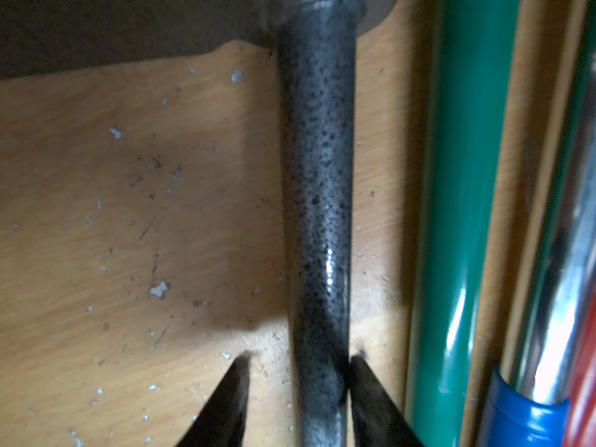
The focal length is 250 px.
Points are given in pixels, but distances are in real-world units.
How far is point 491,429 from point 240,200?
0.153m

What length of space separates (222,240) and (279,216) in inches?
0.91

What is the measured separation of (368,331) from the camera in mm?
110

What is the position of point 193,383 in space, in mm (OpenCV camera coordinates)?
(-45, 65, 106)

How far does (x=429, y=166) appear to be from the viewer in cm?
8.5

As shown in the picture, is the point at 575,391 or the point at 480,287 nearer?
the point at 480,287

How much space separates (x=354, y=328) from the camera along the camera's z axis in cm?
10.9

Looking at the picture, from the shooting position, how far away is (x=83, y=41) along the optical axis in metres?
0.073

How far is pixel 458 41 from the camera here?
73 mm

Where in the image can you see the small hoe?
[318, 193]

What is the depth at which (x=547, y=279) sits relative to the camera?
0.097 m

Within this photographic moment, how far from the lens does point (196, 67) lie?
0.261ft

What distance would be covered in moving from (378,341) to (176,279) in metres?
0.089

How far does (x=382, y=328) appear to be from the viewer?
11.1 cm

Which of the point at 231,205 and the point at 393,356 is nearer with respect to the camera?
the point at 231,205

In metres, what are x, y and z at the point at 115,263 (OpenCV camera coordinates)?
(-0.067, 0.014, 0.091)

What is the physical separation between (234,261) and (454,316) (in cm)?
8.2
